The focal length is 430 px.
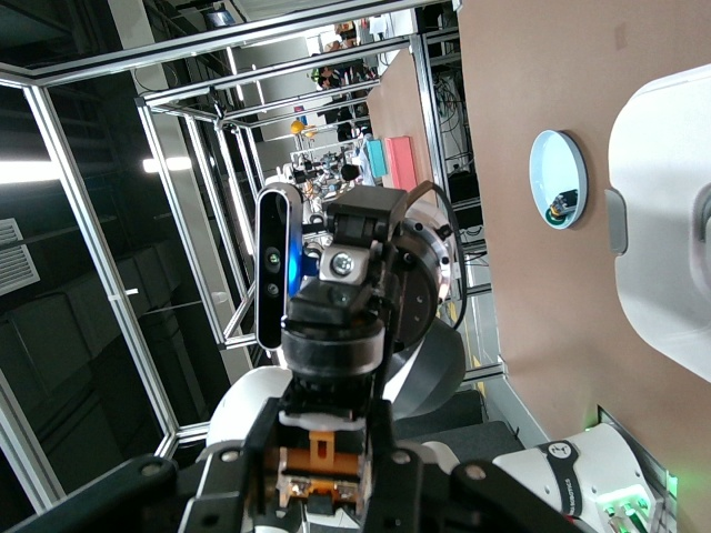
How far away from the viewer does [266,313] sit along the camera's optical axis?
8.89 inches

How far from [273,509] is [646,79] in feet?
2.121

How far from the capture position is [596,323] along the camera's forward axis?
0.785m

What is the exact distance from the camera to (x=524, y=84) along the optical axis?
875 mm

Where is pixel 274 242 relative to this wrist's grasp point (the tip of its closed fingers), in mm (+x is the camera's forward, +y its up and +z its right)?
(55, 73, -32)

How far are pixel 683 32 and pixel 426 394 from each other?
0.489 meters

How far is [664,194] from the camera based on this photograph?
33.9cm

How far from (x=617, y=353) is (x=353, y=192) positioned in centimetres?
74.1

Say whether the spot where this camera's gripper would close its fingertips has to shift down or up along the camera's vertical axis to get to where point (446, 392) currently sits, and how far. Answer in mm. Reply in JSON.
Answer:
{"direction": "down", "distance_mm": 61}

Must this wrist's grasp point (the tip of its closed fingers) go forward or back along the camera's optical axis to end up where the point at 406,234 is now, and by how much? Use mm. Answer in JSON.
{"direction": "forward", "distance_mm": 134}

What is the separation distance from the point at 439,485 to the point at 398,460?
0.012 meters

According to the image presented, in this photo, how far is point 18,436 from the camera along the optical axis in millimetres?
845

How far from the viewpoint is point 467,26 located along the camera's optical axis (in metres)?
1.122

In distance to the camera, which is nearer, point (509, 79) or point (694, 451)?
point (694, 451)

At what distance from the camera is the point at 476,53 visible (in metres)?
1.107

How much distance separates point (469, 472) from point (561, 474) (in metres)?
0.760

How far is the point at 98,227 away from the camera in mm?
1275

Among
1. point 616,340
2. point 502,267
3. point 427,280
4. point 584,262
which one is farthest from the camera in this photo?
point 502,267

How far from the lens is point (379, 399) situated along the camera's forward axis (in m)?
0.155

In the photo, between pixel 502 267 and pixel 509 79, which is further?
pixel 502 267

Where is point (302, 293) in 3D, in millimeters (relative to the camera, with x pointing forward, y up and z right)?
(141, -8, -18)

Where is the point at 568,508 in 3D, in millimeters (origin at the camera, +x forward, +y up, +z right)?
(718, -405, 354)

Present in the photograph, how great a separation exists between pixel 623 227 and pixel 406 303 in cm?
25.4

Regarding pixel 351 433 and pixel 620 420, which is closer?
pixel 351 433

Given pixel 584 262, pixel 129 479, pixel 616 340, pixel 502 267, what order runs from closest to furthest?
pixel 129 479
pixel 616 340
pixel 584 262
pixel 502 267

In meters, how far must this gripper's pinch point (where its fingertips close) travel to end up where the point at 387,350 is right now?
0.036

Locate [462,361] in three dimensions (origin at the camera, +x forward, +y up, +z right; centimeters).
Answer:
(41.8, -9.1, 10.2)
